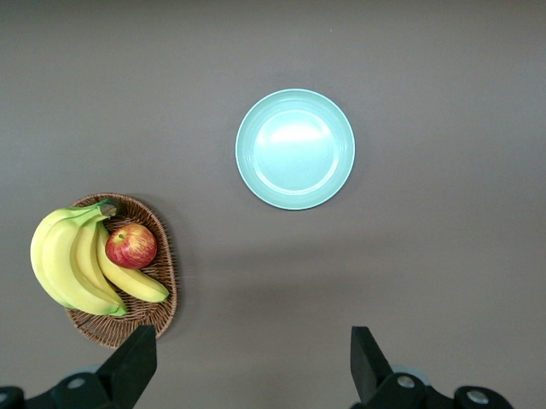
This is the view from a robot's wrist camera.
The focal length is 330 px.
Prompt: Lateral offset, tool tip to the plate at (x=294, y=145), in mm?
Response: 42 millimetres right

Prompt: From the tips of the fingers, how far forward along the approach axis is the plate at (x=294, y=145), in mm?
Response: around 413 millimetres

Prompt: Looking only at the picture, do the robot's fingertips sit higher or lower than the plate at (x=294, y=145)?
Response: lower

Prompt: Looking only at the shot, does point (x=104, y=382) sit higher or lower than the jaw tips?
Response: lower

